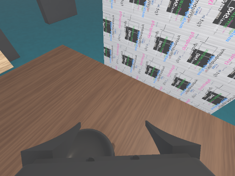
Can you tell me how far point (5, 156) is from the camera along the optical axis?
7.67 inches

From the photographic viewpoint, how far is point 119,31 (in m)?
0.569

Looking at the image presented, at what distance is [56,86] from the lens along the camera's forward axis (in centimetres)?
29.9

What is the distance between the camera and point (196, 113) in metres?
0.276

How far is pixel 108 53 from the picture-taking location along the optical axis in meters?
0.708

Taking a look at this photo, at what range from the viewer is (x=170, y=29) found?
444mm

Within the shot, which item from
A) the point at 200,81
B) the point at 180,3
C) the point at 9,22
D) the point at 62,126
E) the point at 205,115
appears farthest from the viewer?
the point at 9,22

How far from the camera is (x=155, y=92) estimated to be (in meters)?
0.308

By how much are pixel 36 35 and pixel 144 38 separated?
187.5cm

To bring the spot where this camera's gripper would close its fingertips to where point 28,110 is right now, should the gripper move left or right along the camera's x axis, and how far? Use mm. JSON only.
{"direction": "left", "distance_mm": 193}

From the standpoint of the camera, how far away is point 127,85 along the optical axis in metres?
0.319

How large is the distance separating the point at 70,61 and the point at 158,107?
0.302 m

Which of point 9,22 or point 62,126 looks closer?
point 62,126

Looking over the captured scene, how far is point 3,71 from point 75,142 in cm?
151.0

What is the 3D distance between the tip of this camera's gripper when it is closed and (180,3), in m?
0.458

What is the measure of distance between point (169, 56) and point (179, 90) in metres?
0.210

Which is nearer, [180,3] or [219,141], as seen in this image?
[219,141]

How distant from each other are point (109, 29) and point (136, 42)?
16.5 centimetres

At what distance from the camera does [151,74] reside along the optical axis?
636 mm

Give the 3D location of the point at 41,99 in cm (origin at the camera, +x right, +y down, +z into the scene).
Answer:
(-18.4, 2.8, 27.1)

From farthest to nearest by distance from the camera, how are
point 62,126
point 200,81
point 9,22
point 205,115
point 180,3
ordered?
point 9,22, point 200,81, point 180,3, point 205,115, point 62,126

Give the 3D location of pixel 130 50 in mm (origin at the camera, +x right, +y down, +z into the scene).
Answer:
(73, -202, 606)

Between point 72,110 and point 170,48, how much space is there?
466 mm

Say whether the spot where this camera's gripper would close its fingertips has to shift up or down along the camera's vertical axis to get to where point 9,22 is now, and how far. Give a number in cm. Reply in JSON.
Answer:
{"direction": "up", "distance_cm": 116.8}

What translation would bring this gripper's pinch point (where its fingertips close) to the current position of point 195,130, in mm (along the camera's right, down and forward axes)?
(178, 41, 79)

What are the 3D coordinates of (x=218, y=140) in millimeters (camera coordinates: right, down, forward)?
(213, 111, 238)
